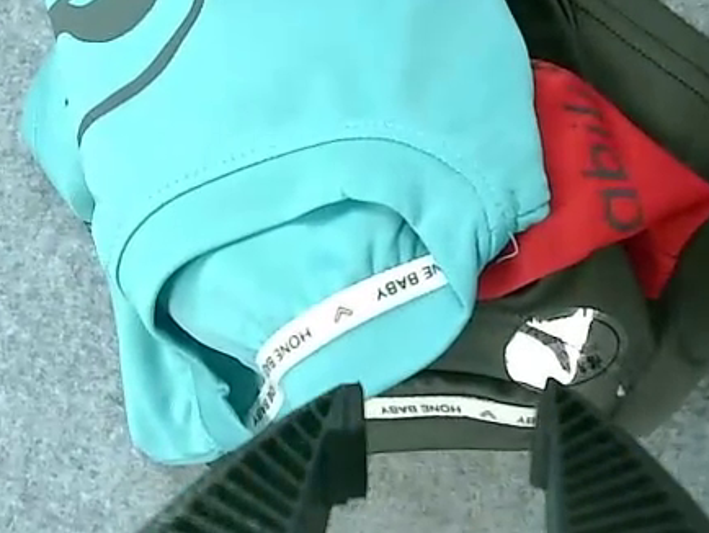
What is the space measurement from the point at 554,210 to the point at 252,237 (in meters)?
0.08

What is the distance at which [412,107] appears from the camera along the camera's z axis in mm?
197

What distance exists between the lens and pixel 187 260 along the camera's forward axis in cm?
19.9

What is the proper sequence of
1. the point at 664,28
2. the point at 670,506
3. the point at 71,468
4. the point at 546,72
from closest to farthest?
the point at 670,506, the point at 546,72, the point at 664,28, the point at 71,468

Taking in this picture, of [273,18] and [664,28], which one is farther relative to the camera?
[664,28]

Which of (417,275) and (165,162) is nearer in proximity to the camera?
(417,275)

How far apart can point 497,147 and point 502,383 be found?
0.256ft

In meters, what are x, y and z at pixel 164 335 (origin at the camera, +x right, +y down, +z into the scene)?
(-0.056, 0.021, 0.223)

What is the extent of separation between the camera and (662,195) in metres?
0.20

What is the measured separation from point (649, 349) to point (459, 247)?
0.264 feet

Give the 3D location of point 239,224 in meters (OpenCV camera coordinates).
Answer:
(-0.030, -0.011, 0.195)

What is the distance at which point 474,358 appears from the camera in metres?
0.23

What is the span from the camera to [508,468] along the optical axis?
258 mm

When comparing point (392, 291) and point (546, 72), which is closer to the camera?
point (392, 291)

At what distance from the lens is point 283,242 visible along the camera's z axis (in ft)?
0.63

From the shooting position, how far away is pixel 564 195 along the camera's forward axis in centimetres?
19.4

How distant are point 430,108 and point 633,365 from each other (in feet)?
0.32

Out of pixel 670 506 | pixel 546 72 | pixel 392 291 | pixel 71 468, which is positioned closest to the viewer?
pixel 670 506

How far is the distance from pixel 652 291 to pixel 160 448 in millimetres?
181

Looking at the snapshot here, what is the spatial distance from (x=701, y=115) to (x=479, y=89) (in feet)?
0.31

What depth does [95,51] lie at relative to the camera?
241 millimetres

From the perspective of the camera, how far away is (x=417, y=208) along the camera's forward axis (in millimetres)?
185

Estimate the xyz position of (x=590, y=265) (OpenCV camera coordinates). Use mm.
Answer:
(67, 0, 206)
